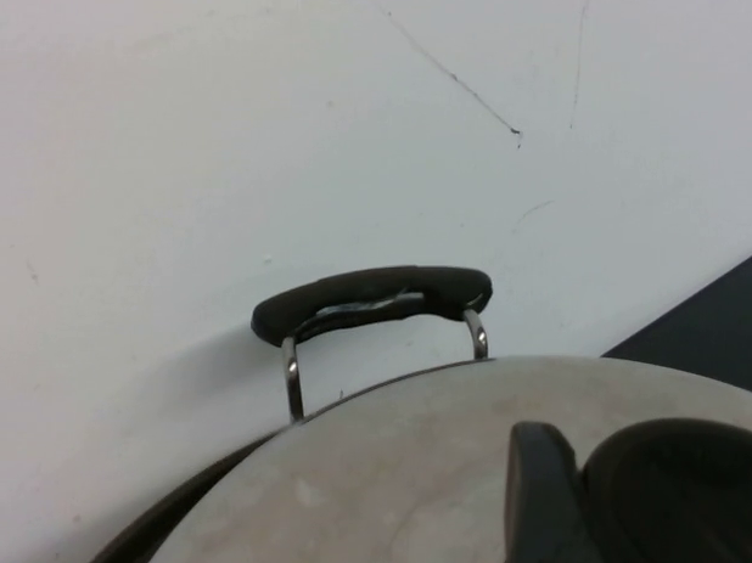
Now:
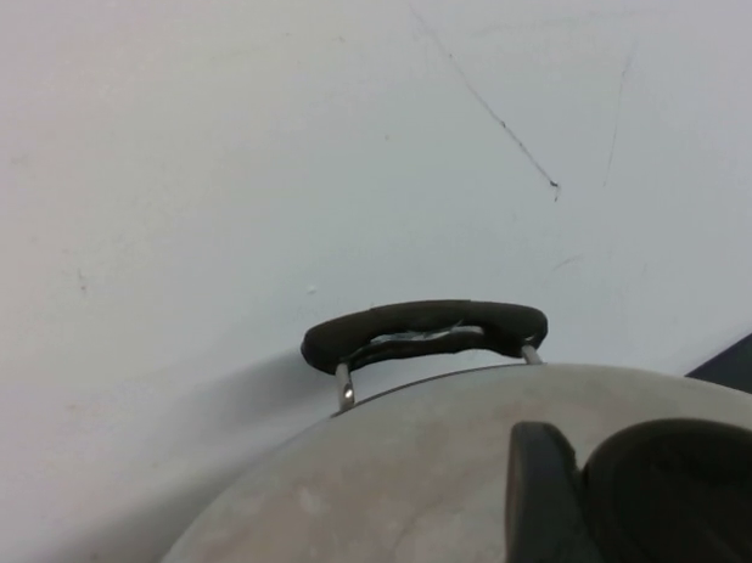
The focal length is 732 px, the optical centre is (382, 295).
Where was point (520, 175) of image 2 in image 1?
[477, 126]
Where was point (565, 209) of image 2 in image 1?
[528, 156]
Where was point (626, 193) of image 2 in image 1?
[594, 134]
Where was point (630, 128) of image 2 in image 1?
[595, 67]
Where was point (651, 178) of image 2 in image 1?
[621, 115]
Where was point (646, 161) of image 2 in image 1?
[614, 99]
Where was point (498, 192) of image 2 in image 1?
[454, 145]
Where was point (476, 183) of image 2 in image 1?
[430, 138]
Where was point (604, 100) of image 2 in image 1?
[563, 42]
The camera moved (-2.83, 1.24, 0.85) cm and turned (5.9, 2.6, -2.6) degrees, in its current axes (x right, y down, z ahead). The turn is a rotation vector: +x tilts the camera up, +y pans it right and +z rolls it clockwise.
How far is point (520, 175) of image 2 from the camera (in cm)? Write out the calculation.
Match in image 1: (477, 126)
Lens distortion: small
Without the rotation = (477, 126) rotated by (-5.9, -2.6, 2.6) degrees = (448, 208)
Parallax in x = 448 − 520 = -72 px
Pixels from centre = 448 − 382 = 66 px
Depth = (focal length × move right − pixels from centre × move ahead) / parallax = (732 × (-2.83) − 66 × 0.85) / (-72) = (-2071.56 − 56.1) / (-72) = -2127.66 / (-72) = 29.6 cm
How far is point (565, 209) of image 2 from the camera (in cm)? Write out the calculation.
Match in image 1: (528, 156)
Lens distortion: small
Without the rotation = (528, 156) rotated by (-5.9, -2.6, 2.6) degrees = (496, 239)
Parallax in x = 496 − 565 = -69 px
Pixels from centre = 496 − 382 = 114 px
Depth = (focal length × move right − pixels from centre × move ahead) / parallax = (732 × (-2.83) − 114 × 0.85) / (-69) = (-2071.56 − 96.9) / (-69) = -2168.46 / (-69) = 31.4 cm
